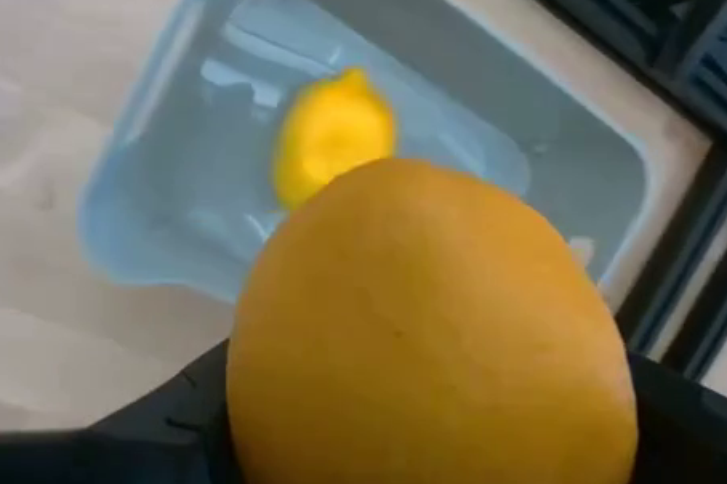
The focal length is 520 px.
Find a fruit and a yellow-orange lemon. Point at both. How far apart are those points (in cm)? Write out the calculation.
Fruit: pixel (252, 403), depth ≈ 6.5 cm
Yellow-orange lemon: pixel (332, 133), depth ≈ 20.0 cm
Offset in the image plane ≈ 6.2 cm
Depth offset = 20.0 - 6.5 = 13.5 cm
Total distance = √(offset in the image plane² + depth offset²) = √(6.2² + 13.5²) = 14.9 cm
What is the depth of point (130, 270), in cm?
17.6
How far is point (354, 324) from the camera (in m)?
0.064
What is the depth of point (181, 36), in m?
0.223
